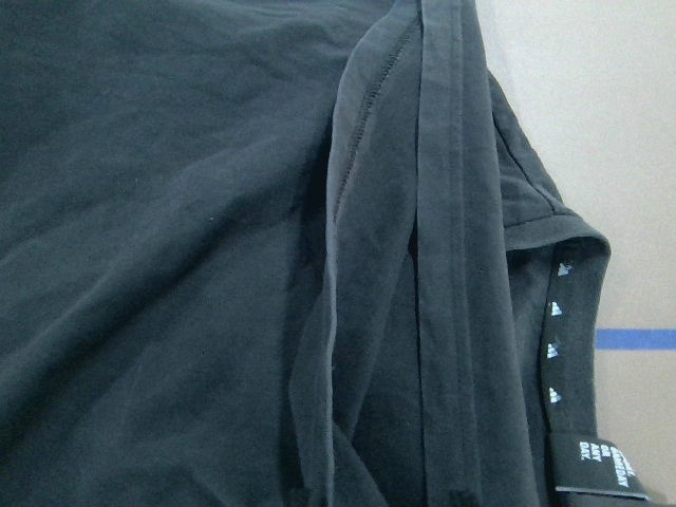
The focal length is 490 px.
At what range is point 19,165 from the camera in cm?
23.2

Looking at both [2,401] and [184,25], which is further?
[184,25]

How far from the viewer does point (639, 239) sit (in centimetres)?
25.1

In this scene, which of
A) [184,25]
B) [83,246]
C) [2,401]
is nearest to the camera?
[2,401]

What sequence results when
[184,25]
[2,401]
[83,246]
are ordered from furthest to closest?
[184,25]
[83,246]
[2,401]

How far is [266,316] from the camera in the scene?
0.215m

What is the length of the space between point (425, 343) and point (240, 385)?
80mm

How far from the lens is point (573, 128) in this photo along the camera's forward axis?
0.275 metres

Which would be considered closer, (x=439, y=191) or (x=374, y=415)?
(x=374, y=415)

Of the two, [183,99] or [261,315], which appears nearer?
[261,315]

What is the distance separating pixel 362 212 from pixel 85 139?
14.2 cm

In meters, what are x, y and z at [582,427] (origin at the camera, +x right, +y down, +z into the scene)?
(0.102, 0.074, 0.204)

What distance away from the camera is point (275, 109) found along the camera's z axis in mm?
254

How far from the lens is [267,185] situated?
9.20 inches

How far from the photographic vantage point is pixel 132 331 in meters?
0.208

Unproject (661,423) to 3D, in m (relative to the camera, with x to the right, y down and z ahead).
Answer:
(0.144, 0.076, 0.217)

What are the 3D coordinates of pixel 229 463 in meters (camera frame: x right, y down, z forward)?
(-0.043, 0.083, 0.192)

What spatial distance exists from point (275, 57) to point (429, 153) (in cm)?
9.9

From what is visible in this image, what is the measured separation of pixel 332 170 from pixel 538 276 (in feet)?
0.354

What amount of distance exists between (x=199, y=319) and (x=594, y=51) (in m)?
0.277

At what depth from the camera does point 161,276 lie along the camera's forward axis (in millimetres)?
213

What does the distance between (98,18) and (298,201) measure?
0.151m

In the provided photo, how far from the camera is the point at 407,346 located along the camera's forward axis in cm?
20.9
